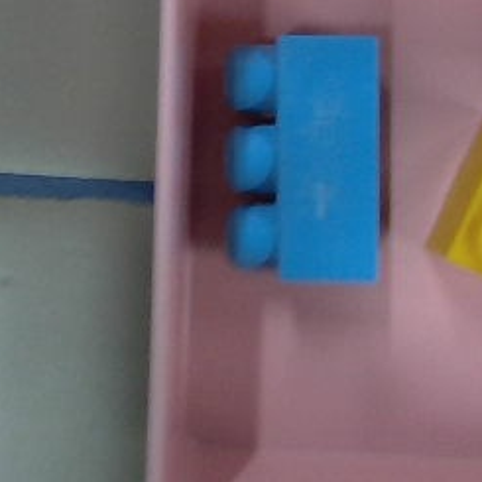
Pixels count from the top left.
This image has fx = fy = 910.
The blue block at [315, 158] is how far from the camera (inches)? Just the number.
13.7
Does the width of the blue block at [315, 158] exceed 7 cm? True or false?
false
